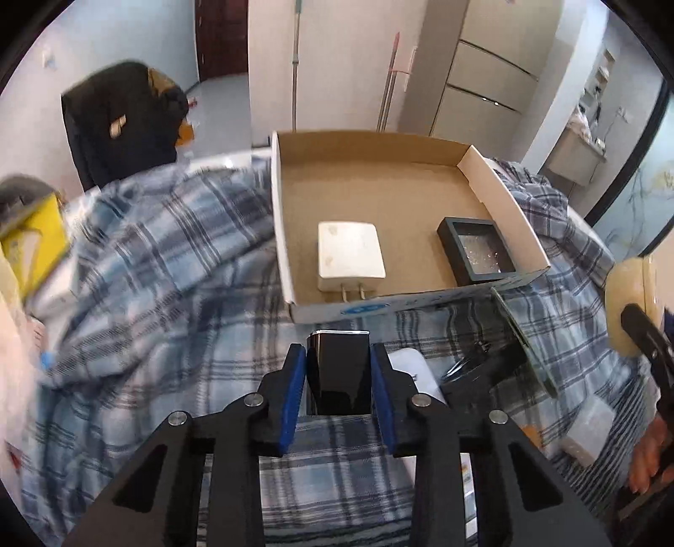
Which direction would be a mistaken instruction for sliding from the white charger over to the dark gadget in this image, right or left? Left
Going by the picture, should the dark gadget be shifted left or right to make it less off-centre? Left
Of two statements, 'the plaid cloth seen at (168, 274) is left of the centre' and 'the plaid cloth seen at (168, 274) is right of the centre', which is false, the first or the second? The second
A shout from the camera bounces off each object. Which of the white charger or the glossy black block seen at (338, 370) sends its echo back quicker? The glossy black block
